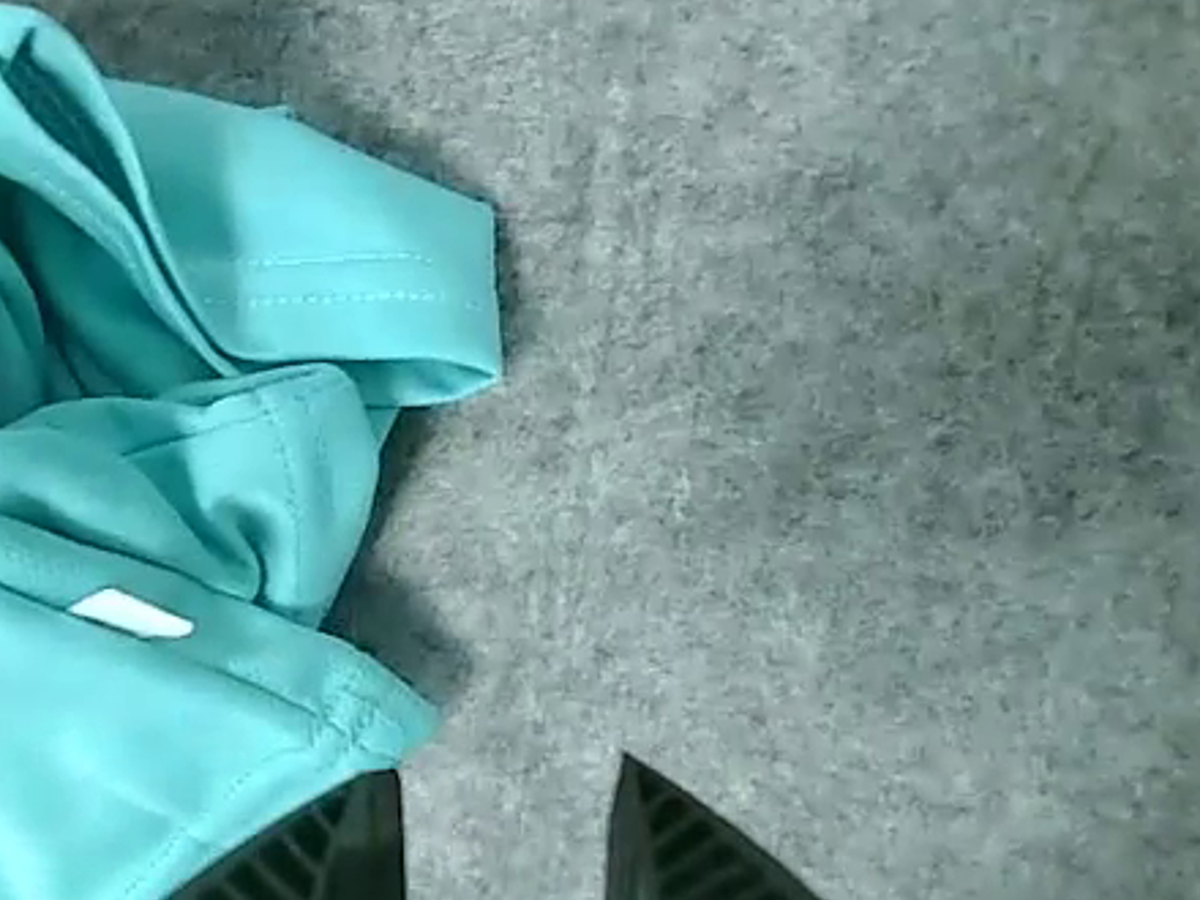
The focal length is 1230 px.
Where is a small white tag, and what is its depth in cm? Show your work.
Pixel: (107, 606)
Opposite edges: (82, 597), (190, 633)
Size in the image = √((190 - 82)² + (633 - 597)²) = 114 px
Real size ≈ 1.7 cm
Distance from the camera = focal length · real size / size in the image = 1230 · 1.7 / 114 = 18.3 cm
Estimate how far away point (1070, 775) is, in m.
0.216
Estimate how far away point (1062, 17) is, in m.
0.200
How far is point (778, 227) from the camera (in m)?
0.211
